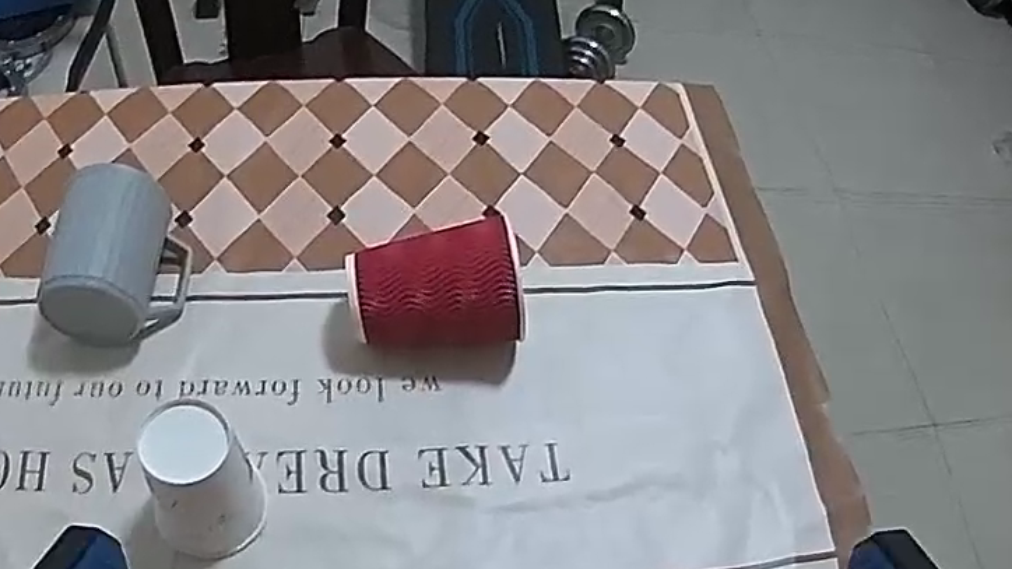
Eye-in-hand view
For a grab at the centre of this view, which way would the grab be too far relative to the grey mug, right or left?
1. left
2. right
2
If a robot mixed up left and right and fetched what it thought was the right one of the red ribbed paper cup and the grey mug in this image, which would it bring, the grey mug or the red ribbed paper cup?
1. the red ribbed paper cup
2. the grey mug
2
